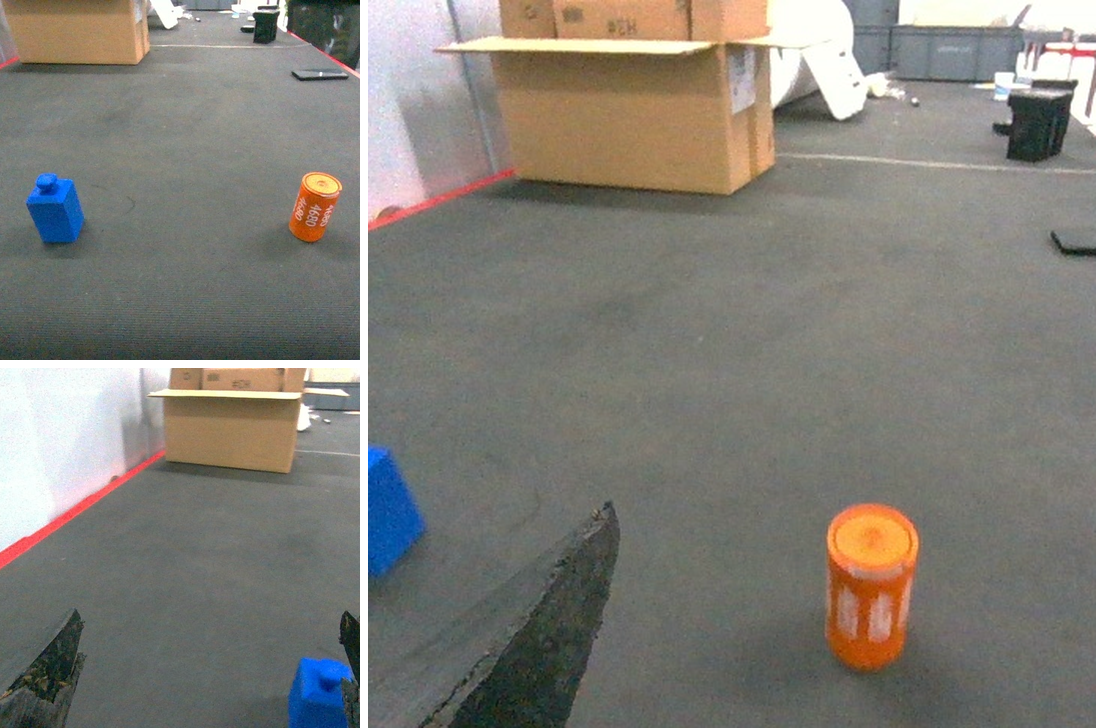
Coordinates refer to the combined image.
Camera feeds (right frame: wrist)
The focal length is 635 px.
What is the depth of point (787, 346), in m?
0.670
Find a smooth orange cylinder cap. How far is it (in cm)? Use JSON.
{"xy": [871, 587], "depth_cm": 30.5}
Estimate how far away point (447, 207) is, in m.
1.107
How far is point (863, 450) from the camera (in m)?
0.513
